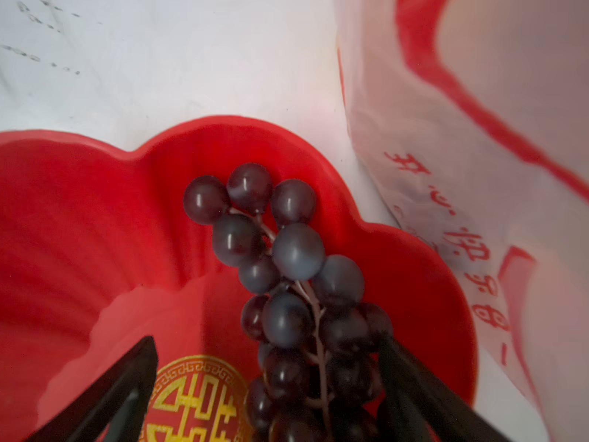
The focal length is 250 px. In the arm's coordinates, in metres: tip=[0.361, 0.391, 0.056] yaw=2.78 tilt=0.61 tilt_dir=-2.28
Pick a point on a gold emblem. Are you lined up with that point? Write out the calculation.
Gold emblem: at (197, 410)
Going straight down, the gripper lands at: (268, 353)
Gap right in the picture ≈ -0.026 m
Gap up in the picture ≈ -0.039 m
Picture right, in the arm's axes = (cos(yaw), sin(yaw)) = (cos(2.78), sin(2.78)) = (-0.935, 0.354)
Picture up, in the arm's axes = (-sin(yaw), cos(yaw)) = (-0.354, -0.935)
Move = gap right × picture right + gap up × picture up = -0.026 × (-0.935, 0.354) + (-0.039) × (-0.354, -0.935) = (0.038, 0.027) m
Target = tip + move = (0.361, 0.391) + (0.038, 0.027) = (0.399, 0.418) m
Distance to move = √(0.038² + 0.027²) = 0.047 m
Lined up (within 0.02 m)? 0.047 ≥ 0.02, so no
